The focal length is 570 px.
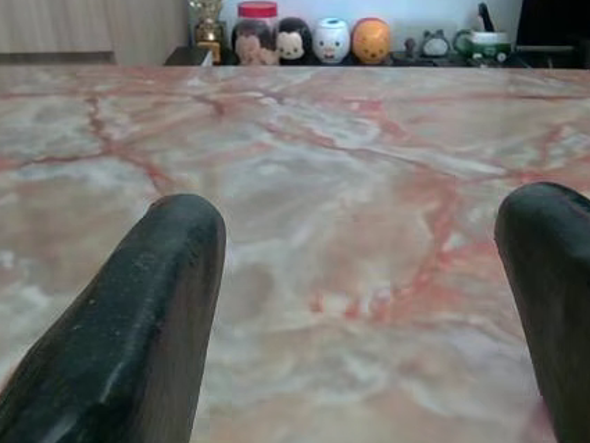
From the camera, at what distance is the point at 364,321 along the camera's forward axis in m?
0.36

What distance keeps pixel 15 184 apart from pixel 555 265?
55.0 cm

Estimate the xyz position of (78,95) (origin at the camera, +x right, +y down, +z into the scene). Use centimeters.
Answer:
(-29.4, -17.3, 77.0)

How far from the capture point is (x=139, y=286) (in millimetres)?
72

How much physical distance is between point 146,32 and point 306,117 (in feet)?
1.99

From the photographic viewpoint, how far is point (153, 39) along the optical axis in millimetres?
1173

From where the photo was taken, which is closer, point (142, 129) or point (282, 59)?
point (142, 129)

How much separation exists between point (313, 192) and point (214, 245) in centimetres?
41.2

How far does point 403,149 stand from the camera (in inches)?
23.18

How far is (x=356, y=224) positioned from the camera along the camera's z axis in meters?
0.46

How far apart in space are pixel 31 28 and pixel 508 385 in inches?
37.95

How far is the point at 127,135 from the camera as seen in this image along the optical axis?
0.64m

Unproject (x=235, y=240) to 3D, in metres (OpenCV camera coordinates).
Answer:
(-0.046, 0.015, 0.442)

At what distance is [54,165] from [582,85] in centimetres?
71.7

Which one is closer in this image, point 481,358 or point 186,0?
point 481,358

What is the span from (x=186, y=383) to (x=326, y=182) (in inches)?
17.67

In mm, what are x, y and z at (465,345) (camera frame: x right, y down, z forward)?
(102, 74, 335)

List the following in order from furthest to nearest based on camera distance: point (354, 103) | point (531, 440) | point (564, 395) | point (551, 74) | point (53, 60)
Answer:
point (53, 60) > point (551, 74) > point (354, 103) > point (531, 440) > point (564, 395)

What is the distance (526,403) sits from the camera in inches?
11.66

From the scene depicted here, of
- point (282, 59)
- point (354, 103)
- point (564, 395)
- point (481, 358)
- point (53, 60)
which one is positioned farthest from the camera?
point (282, 59)

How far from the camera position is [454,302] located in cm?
36.9

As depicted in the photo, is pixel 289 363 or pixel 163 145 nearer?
pixel 289 363

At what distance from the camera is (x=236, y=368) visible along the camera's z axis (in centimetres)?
32.6
